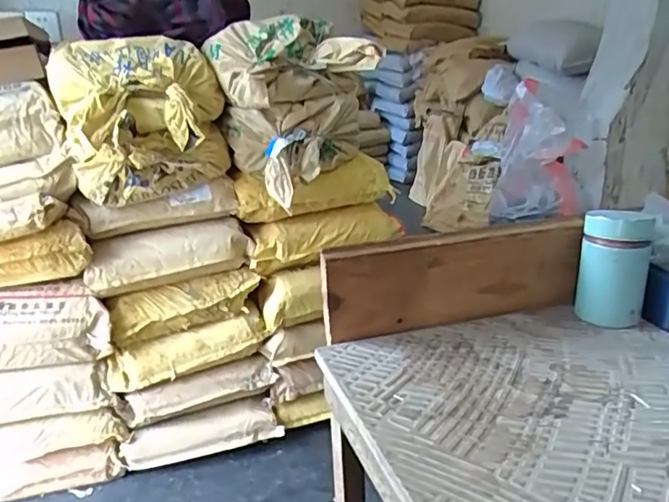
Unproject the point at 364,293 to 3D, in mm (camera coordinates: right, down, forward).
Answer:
(30, 42, 551)

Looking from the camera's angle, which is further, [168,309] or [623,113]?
[623,113]

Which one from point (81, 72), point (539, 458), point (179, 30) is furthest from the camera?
point (179, 30)

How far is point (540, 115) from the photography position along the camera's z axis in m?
2.216

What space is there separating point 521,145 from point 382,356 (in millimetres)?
2160

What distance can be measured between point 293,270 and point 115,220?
45.5 centimetres

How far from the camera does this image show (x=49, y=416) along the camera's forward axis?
4.431ft

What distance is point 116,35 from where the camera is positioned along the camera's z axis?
1308 mm

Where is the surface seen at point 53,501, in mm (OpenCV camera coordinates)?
(-691, 617, 1378)

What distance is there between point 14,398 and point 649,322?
4.393 feet

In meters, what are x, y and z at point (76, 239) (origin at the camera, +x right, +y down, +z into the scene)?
(-0.585, -0.027, 1.269)

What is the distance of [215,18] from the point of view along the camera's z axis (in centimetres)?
132.3

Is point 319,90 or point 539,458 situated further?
point 319,90

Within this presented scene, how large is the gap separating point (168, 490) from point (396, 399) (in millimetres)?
1167

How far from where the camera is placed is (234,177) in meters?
1.426

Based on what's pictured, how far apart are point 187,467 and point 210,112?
35.69 inches

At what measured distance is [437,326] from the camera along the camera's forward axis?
1.936ft

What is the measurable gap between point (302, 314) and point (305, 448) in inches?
15.70

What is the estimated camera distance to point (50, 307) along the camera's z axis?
1297 millimetres

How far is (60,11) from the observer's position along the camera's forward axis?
149.8cm

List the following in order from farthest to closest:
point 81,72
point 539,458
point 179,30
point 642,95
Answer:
point 642,95 > point 179,30 > point 81,72 > point 539,458

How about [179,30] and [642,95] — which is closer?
[179,30]

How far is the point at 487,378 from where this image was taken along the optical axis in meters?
0.493
